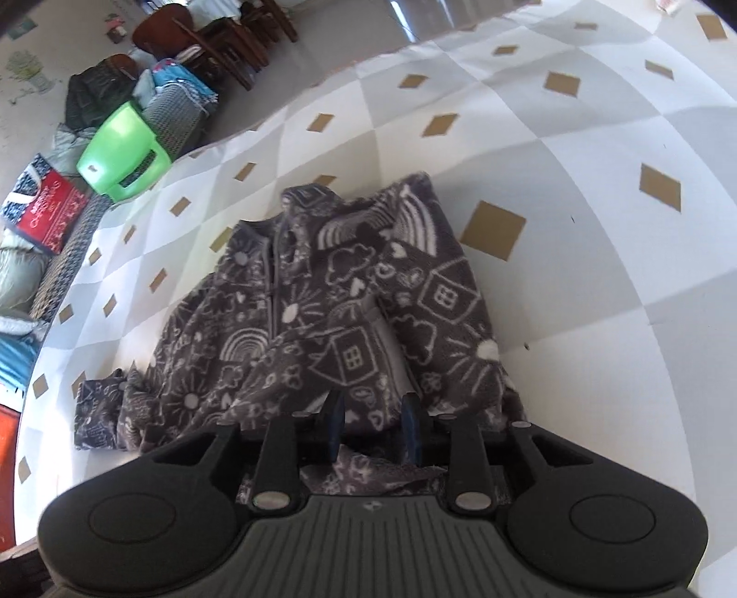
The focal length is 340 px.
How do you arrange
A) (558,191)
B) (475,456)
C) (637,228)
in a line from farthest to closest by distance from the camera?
1. (558,191)
2. (637,228)
3. (475,456)

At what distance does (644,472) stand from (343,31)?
2.454m

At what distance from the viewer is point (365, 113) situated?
466 millimetres

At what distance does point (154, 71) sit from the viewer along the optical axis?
1173 mm

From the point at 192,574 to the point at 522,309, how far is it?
8.81 inches

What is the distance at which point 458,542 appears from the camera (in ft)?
0.151

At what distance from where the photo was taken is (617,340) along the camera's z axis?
18.0 cm

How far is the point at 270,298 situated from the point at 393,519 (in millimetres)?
285

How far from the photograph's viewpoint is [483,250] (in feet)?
0.792

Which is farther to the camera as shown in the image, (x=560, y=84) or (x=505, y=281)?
(x=560, y=84)

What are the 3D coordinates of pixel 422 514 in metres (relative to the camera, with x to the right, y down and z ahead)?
(0.009, 0.035, 0.053)

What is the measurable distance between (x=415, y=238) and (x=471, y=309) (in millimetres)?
61

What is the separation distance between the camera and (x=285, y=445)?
3.07 inches

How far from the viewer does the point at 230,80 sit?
1.715 m

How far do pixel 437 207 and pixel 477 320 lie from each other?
8.2cm

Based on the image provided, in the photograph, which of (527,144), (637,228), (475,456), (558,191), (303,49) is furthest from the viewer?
(303,49)

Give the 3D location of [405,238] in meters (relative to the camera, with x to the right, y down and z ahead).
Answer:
(0.024, -0.056, 0.230)

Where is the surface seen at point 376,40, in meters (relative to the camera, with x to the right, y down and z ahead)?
(0.028, -1.448, 1.340)

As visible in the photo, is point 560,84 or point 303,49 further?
point 303,49

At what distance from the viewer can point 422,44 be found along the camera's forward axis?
0.522 metres

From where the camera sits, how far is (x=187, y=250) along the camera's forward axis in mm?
527

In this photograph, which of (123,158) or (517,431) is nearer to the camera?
(517,431)

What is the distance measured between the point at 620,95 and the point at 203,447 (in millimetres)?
471
